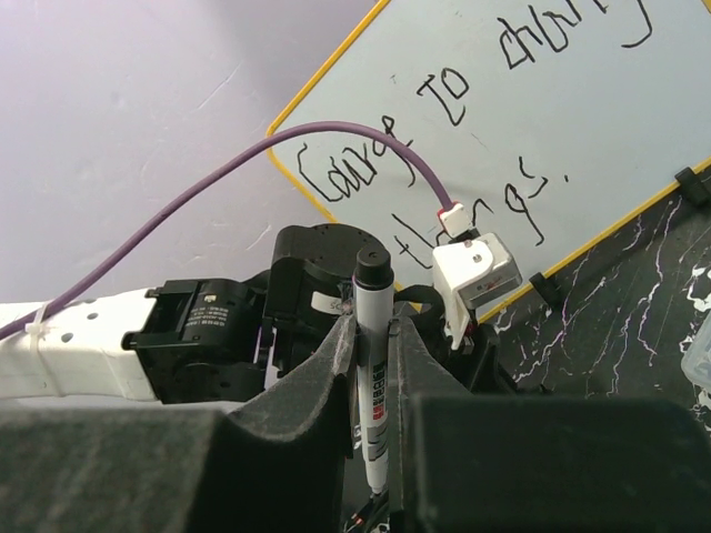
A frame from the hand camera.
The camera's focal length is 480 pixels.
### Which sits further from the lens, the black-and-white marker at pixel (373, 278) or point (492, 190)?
point (492, 190)

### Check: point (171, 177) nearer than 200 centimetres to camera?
yes

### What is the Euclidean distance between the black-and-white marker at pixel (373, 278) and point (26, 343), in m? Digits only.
0.293

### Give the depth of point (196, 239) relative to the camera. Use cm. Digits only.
76.6

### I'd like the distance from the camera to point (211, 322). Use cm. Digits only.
31.4

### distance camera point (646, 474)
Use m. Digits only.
0.029

